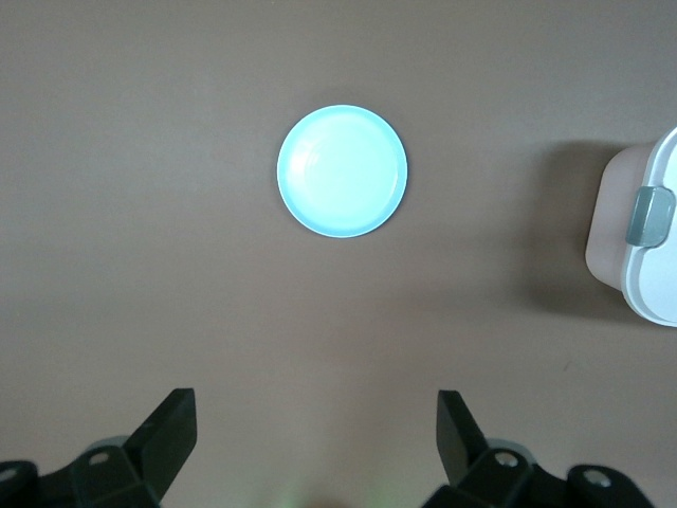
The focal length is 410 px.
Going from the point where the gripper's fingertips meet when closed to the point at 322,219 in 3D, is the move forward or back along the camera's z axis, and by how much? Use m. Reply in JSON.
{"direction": "forward", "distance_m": 0.439}

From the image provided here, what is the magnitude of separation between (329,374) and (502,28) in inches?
22.17

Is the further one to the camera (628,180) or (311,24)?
(311,24)

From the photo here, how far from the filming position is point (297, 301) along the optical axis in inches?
24.98

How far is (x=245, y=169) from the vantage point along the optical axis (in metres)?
0.604

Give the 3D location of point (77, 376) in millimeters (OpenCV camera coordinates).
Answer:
(-436, 194, 671)

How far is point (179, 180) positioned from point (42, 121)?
22.0 centimetres

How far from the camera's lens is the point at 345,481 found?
2.243ft

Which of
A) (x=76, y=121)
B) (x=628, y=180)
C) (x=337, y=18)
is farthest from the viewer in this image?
(x=76, y=121)

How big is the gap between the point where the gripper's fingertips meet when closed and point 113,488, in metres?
0.085

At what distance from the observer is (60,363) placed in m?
0.669

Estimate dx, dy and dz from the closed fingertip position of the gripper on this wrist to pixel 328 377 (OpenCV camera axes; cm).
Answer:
(-1.1, 12.7, 48.9)

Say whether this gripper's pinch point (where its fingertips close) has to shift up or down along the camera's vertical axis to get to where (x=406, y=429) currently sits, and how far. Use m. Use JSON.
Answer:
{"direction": "down", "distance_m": 0.215}

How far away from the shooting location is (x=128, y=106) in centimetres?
59.5

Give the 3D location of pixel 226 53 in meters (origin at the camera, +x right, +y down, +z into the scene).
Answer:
(-0.163, -0.291, 0.578)

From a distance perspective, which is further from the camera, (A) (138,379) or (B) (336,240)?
(A) (138,379)

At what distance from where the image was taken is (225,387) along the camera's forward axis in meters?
0.664

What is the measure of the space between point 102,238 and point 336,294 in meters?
0.374

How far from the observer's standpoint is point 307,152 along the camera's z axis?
588mm

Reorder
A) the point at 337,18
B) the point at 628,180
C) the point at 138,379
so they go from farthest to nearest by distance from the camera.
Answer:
the point at 138,379, the point at 337,18, the point at 628,180

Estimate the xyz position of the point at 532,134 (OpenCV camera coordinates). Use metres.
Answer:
(0.271, -0.176, 0.580)

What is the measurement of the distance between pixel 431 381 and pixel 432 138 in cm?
37.3

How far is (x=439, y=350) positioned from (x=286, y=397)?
25.7cm

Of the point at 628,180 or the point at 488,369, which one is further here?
the point at 488,369

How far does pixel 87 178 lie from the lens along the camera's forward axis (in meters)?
0.615

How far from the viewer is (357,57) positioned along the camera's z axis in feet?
1.876

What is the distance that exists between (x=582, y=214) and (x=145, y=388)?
734 millimetres
